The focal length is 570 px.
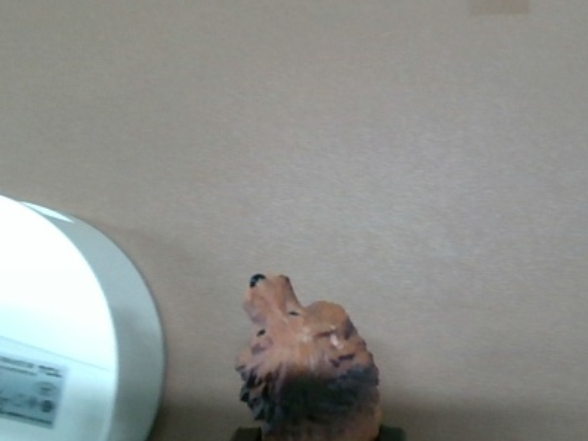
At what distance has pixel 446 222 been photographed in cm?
19.6

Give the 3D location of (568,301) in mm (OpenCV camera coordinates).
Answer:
(95, 28, 186)

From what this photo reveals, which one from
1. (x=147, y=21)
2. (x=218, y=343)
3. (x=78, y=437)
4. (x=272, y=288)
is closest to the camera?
(x=272, y=288)

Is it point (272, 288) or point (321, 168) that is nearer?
point (272, 288)

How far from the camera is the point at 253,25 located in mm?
219

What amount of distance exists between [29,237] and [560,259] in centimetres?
17.4

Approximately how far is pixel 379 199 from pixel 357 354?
0.086m

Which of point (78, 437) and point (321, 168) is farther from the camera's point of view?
point (321, 168)

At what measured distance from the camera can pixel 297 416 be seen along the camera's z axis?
12.4cm

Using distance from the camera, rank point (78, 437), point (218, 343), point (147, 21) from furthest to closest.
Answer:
point (147, 21) > point (218, 343) > point (78, 437)

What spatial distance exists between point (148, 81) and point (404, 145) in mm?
99

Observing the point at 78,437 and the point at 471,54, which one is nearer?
the point at 78,437

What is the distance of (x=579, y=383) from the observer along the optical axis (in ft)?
0.594

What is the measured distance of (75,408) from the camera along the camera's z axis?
0.179m

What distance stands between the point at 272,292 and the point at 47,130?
0.453 feet

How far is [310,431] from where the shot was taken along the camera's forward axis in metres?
0.126

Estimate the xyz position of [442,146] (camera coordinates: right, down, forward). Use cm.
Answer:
(5.3, -2.7, 20.1)

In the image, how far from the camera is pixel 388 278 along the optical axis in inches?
7.73

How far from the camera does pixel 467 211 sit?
0.196 metres

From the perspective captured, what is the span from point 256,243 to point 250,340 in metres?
0.078

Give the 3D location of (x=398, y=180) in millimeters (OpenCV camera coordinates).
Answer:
(38, -14, 201)

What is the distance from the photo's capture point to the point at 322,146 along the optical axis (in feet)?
0.681

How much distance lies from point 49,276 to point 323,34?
0.127 metres
